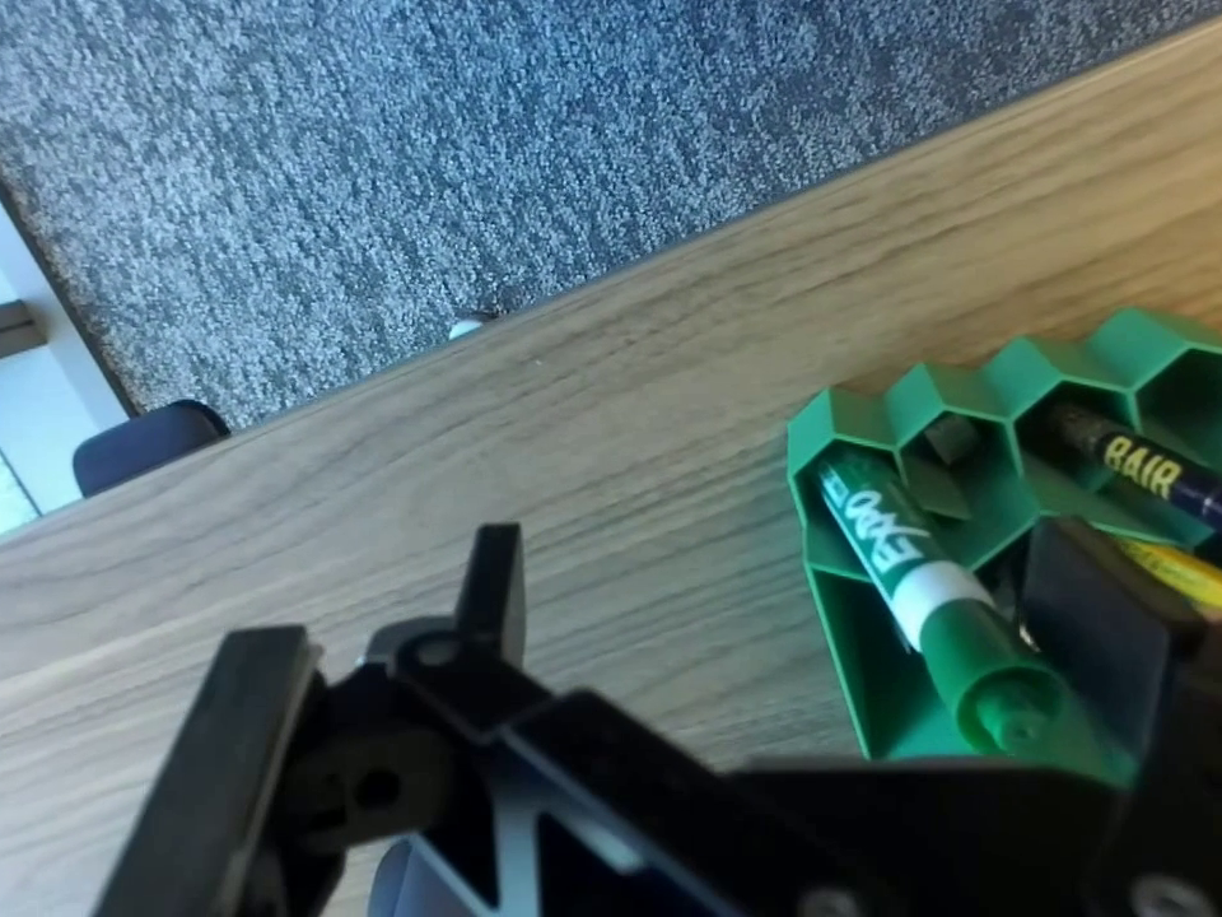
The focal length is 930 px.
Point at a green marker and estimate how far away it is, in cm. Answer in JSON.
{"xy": [999, 689], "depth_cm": 14.6}
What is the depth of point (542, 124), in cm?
96.8
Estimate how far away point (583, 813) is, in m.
0.085
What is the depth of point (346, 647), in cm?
32.7
